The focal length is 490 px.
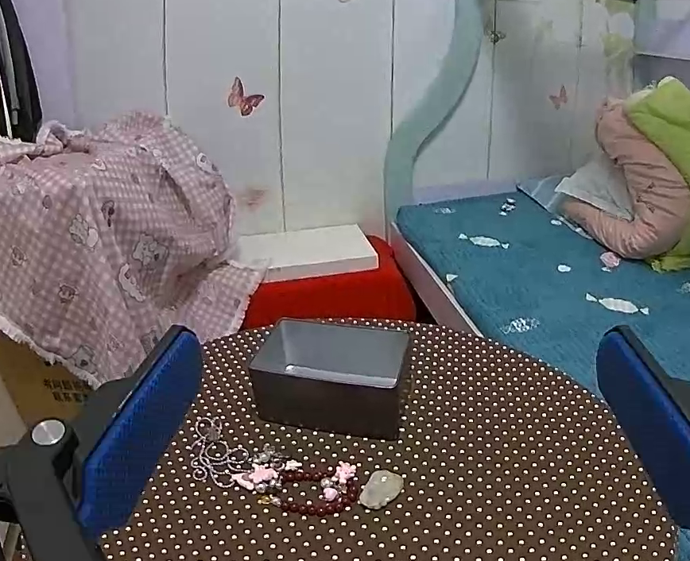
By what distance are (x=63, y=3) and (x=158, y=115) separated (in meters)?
0.535

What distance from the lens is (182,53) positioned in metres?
1.448

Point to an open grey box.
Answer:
(331, 377)

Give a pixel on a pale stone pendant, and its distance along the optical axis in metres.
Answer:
[382,488], 0.394 metres

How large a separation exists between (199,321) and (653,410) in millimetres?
1398

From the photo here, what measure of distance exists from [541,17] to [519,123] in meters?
0.441

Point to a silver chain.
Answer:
[218, 450]

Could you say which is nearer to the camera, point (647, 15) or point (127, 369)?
point (127, 369)

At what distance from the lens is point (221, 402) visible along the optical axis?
511 millimetres

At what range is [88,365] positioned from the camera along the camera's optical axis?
102.8 cm

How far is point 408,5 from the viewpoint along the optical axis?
1502 mm

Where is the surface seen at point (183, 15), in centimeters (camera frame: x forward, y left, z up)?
(139.0, 56.2, 84.4)

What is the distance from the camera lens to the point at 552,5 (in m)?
1.562

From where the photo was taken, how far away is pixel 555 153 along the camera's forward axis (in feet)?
6.039

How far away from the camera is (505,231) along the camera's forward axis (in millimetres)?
1565

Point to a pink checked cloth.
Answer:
[82,248]

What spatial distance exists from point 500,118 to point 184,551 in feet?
5.857

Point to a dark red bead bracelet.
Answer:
[321, 498]

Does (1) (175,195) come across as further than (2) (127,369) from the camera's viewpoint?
Yes

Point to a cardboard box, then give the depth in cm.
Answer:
(38, 375), 106.8 cm

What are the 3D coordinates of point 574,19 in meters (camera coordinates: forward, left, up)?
(1.598, -0.911, 1.022)

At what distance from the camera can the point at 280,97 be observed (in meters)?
1.579

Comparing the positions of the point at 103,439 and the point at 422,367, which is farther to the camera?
the point at 422,367
